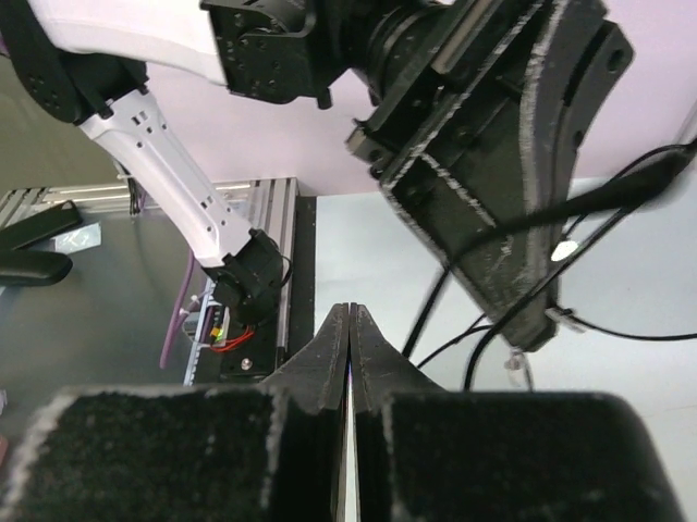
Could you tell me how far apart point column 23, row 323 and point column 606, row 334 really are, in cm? Roughly 84.2 centimetres.
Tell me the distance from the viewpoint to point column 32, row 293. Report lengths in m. Roughly 0.676 metres.
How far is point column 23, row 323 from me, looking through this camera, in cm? Roughly 63.7 centimetres.
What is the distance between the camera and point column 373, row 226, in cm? Roughly 73.3 centimetres.
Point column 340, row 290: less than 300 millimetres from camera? No.
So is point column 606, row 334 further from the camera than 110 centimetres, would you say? No.
